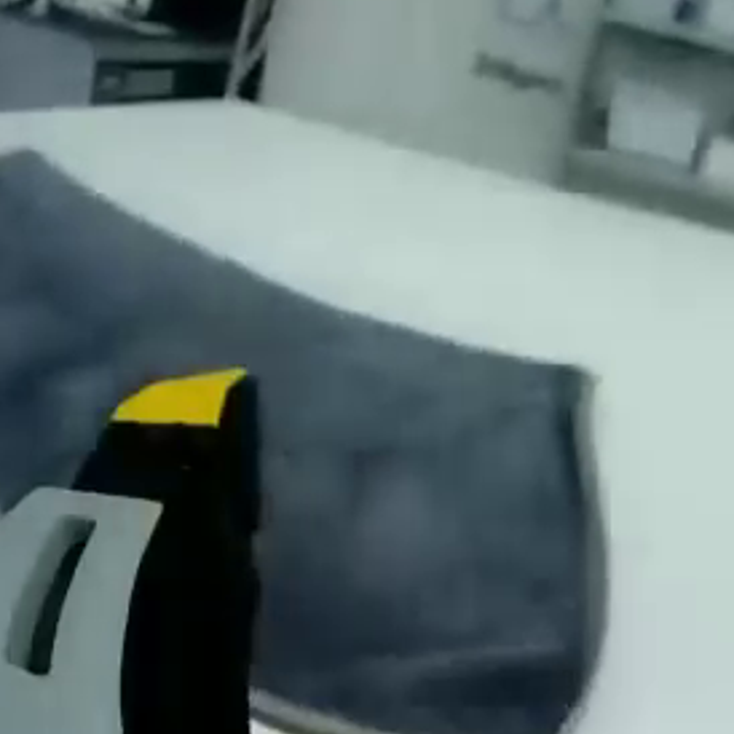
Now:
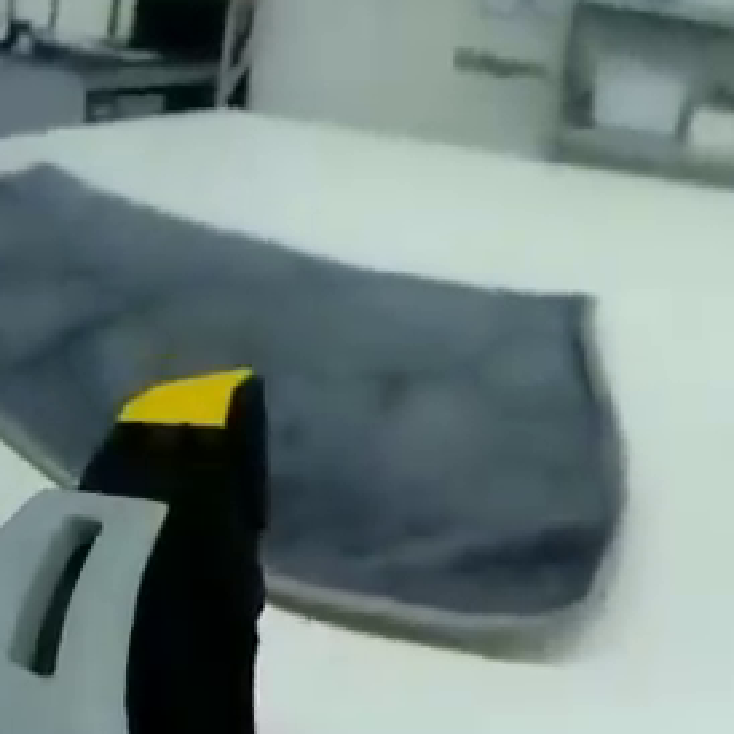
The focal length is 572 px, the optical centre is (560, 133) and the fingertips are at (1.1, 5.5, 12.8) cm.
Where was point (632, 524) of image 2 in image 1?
[610, 653]
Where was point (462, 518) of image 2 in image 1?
[431, 634]
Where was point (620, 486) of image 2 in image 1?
[600, 612]
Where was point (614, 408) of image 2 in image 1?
[601, 514]
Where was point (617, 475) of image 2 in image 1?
[598, 598]
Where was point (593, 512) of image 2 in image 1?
[569, 646]
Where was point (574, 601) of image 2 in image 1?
out of view
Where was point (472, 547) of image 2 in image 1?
[439, 673]
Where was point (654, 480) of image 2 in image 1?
[637, 604]
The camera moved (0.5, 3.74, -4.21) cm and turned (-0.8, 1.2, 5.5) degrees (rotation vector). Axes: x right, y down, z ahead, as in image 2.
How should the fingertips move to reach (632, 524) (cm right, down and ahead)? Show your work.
Same point in image 1: (610, 653)
Lens distortion: too large to triangulate
Estimated depth ≈ 21.5 cm
Right of the camera ≈ 3.3 cm
Down from the camera ≈ 17.8 cm
Offset = (right, down, depth) − fingertips = (3.3, 17.8, 21.5) − (1.1, 5.5, 12.8) = (2.2, 12.3, 8.7) cm
Is that point where the fingertips would close? no
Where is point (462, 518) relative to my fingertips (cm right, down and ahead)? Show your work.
Same point in image 1: (431, 634)
Lens distortion: too large to triangulate
Estimated depth ≈ 20.1 cm
Right of the camera ≈ -4.2 cm
Down from the camera ≈ 16.4 cm
Offset = (right, down, depth) − fingertips = (-4.2, 16.4, 20.1) − (1.1, 5.5, 12.8) = (-5.3, 10.9, 7.3) cm
Is that point where the fingertips would close? no
